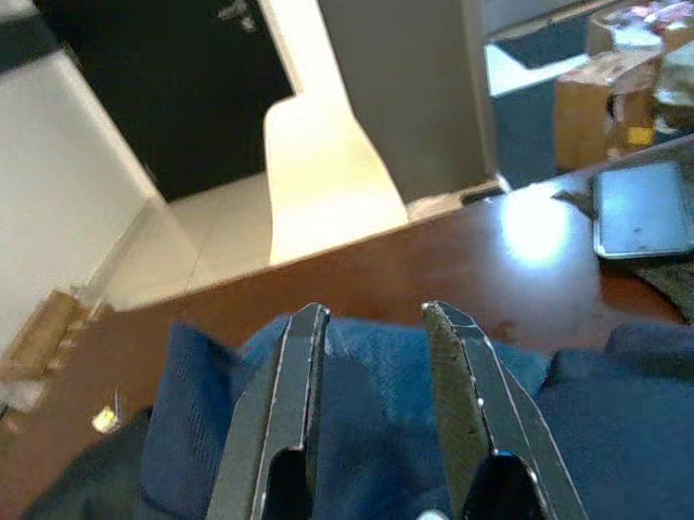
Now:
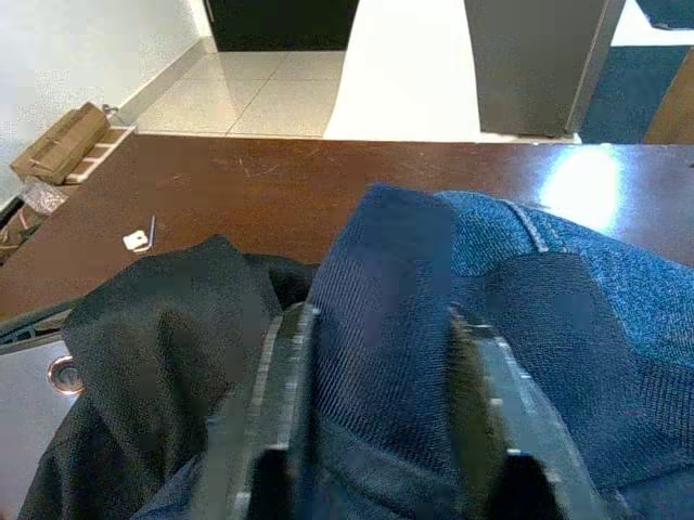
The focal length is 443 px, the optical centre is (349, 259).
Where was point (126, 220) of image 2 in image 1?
[93, 401]
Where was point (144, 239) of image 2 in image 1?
[111, 415]
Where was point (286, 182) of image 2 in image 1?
[226, 320]
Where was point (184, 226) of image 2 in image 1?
[146, 388]
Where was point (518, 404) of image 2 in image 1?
on the gripper
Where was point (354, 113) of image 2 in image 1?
[289, 227]
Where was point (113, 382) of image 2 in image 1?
out of view
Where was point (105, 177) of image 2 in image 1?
[71, 365]
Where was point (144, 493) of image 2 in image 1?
out of view
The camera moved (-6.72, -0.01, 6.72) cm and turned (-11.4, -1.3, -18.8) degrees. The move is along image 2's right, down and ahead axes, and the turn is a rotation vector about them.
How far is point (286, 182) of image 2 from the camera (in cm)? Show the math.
Same point in image 1: (226, 320)
Lens distortion: small
Without the rotation = (226, 320) rotated by (11.4, 1.3, 18.8) degrees = (238, 192)
Disparity in x = 238 - 286 = -48 px
Pixels from centre = 238 - 349 = -111 px
Depth = (focal length * move right - pixels from centre * move ahead) / disparity = (443 * (-6.72) - (-111) * 6.72) / (-48) = (-2976.96 - (-745.92)) / (-48) = -2231.04 / (-48) = 46.5 cm
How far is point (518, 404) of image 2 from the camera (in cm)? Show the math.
Same point in image 1: it moves with the camera, so can't triangulate
Depth by eye: about 7.3 cm
